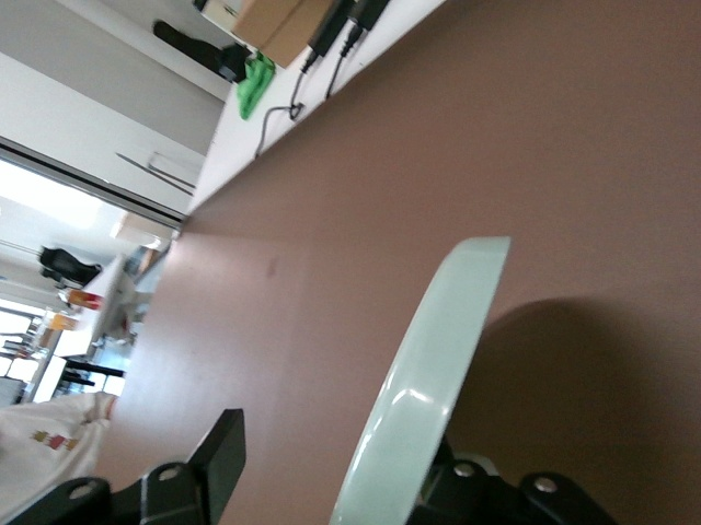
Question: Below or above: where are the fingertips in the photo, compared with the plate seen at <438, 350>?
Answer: In the photo, the fingertips are below the plate seen at <438, 350>.

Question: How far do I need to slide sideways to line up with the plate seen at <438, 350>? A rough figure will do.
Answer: 0.04 m right, more or less.

